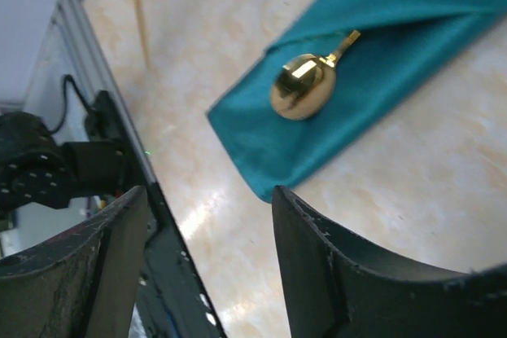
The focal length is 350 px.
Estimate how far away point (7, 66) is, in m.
0.60
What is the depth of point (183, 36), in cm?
34.1
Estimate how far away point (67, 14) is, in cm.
52.8
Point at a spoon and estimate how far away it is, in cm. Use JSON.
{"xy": [303, 85], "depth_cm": 22.4}
